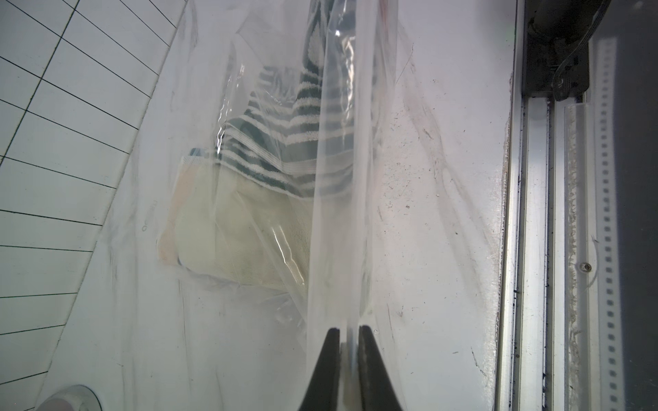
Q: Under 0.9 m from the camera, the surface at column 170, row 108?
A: Yes.
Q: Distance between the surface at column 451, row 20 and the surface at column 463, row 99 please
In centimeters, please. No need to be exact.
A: 14 cm.
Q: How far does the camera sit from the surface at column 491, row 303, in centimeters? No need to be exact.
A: 27 cm.
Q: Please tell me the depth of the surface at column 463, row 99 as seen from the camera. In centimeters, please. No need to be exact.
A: 33 cm.
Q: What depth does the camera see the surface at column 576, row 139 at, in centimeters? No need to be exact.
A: 29 cm.
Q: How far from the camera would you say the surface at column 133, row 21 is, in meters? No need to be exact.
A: 0.50 m.
